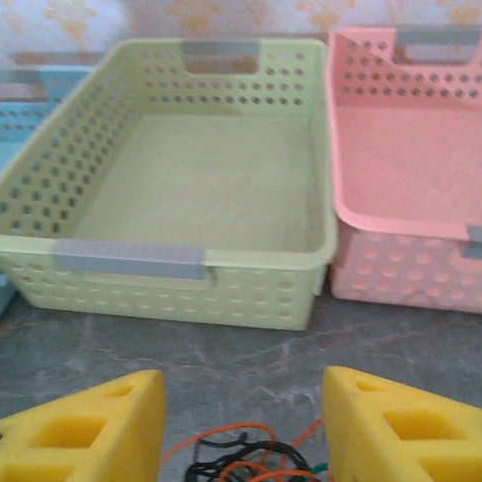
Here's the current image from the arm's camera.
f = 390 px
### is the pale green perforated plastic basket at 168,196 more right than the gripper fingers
no

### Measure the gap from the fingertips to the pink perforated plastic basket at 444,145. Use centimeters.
36.9 centimeters

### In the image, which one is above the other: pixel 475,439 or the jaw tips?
the jaw tips

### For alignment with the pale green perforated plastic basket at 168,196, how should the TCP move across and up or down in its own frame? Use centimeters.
6.4 centimeters left, 4.8 centimeters down

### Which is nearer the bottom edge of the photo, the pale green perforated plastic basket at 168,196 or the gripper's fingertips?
the gripper's fingertips

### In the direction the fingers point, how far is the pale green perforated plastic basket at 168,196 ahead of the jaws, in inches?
10.3 inches

